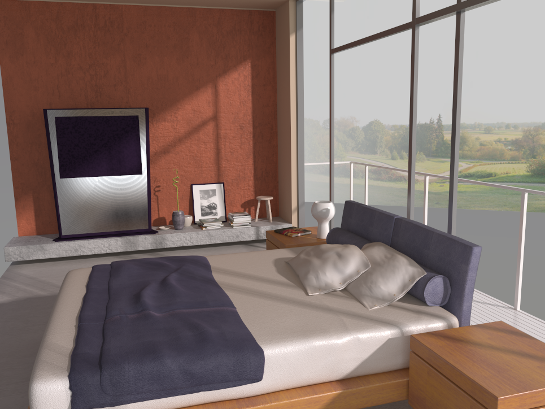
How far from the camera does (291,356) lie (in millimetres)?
2497

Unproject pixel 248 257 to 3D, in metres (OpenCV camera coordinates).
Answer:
(-0.19, 0.43, 4.07)

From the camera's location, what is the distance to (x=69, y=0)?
609 centimetres

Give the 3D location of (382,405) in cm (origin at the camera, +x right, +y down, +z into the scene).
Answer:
(64, 118, 294)

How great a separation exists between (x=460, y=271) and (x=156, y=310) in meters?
1.76

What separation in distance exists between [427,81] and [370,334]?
21.0 m

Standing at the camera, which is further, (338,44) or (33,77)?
(338,44)

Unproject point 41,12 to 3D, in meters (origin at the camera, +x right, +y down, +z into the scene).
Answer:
(-2.80, -2.32, 6.05)

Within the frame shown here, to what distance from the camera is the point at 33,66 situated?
20.0ft

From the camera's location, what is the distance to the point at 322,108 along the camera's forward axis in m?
23.7

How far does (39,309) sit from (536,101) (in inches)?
822

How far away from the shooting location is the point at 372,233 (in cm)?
389

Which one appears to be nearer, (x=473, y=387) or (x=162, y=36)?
(x=473, y=387)

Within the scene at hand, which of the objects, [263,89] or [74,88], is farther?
[263,89]

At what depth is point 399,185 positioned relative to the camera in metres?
22.9

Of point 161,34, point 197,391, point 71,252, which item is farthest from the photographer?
point 161,34

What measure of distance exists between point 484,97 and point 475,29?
2784 mm

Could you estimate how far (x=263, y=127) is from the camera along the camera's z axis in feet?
23.2

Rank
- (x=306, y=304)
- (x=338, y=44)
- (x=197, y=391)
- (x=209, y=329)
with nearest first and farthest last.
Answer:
(x=197, y=391) → (x=209, y=329) → (x=306, y=304) → (x=338, y=44)

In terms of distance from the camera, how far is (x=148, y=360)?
229cm

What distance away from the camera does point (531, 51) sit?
2008 centimetres

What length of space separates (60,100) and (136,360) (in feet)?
16.1

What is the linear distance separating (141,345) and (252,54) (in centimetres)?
525
